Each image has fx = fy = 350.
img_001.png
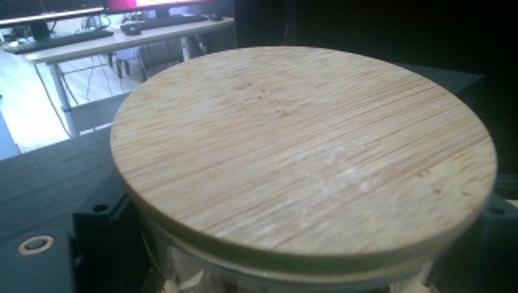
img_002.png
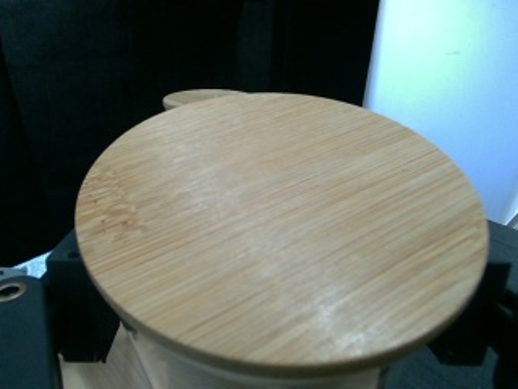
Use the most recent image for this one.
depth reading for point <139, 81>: 48 in
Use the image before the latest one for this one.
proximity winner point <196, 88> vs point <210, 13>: Point <196, 88>
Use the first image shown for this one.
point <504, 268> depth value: 3 in
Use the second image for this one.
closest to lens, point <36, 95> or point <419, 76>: Point <36, 95>
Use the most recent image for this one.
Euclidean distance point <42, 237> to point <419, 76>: 67 in
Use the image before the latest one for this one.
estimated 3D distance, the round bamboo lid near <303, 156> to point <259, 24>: 66 in
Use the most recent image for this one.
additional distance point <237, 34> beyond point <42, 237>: 10 in
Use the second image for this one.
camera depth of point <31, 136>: 41 in
